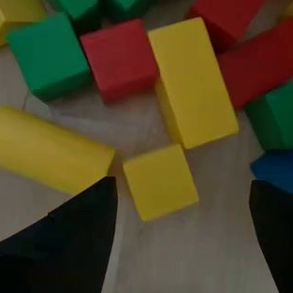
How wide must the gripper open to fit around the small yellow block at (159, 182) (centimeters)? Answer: Something like 3.0 cm.
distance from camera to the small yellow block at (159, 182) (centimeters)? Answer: The camera is 14.4 cm from the small yellow block at (159, 182).
